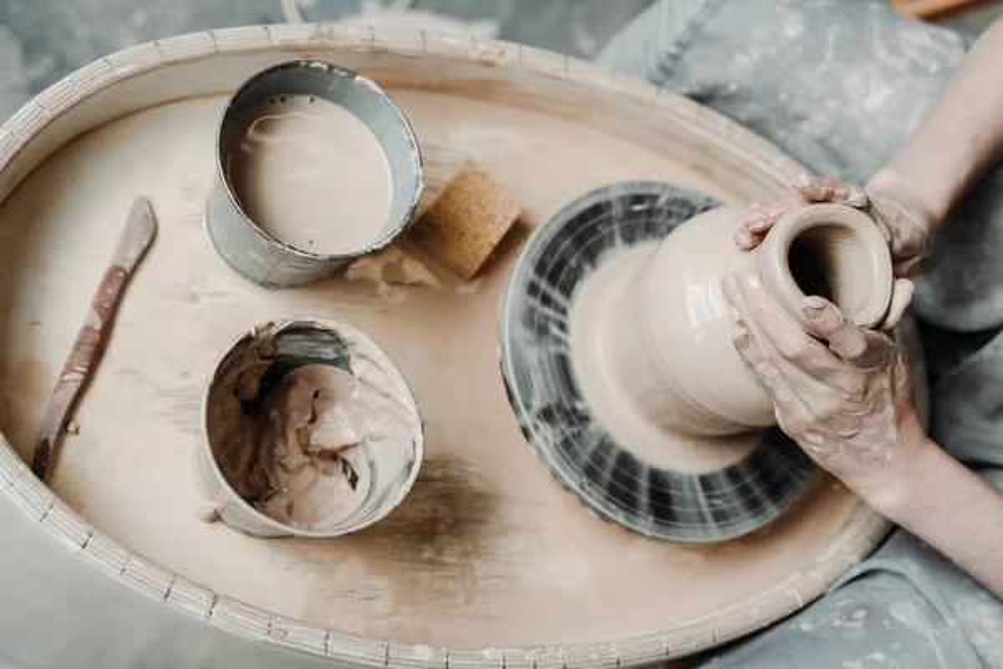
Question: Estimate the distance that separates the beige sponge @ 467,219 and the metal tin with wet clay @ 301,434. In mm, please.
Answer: about 196 millimetres

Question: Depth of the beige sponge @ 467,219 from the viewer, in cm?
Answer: about 105.5 centimetres

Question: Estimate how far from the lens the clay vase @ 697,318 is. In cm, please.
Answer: about 94.7 centimetres

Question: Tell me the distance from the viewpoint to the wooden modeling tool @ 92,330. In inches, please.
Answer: about 37.7 inches

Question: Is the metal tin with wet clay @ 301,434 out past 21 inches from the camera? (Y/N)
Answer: Y

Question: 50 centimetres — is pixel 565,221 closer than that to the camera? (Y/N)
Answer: N

